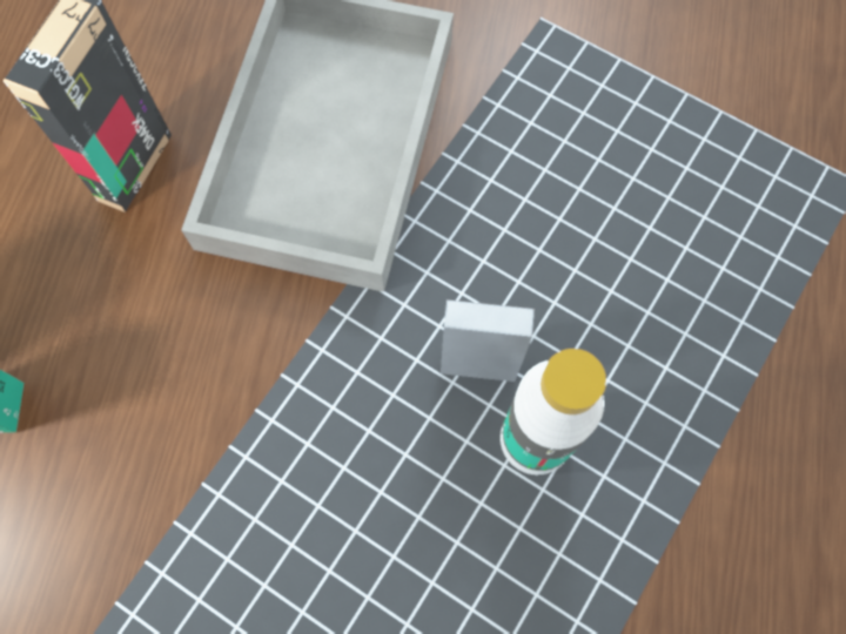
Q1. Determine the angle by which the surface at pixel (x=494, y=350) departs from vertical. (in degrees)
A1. 0°.

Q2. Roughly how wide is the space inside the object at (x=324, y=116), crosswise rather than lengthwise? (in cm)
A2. 12.1 cm.

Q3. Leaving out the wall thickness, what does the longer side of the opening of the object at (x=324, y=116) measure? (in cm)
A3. 19.6 cm.

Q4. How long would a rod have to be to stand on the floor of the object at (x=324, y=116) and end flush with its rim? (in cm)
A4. 2.4 cm.

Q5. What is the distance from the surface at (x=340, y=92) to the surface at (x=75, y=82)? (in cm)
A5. 19.5 cm.

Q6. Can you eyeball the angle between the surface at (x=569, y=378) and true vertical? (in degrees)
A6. 90°.

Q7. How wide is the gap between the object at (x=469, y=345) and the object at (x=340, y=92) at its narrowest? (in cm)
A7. 5.8 cm.

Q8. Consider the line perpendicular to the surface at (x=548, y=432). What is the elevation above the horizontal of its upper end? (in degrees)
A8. 18°.

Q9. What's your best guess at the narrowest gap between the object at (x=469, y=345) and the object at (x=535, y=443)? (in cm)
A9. 1.7 cm.

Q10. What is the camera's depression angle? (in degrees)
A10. 71°.

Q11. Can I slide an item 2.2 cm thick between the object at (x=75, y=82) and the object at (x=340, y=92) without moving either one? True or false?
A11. True.

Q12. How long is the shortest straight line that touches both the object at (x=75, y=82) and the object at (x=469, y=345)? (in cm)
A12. 24.6 cm.

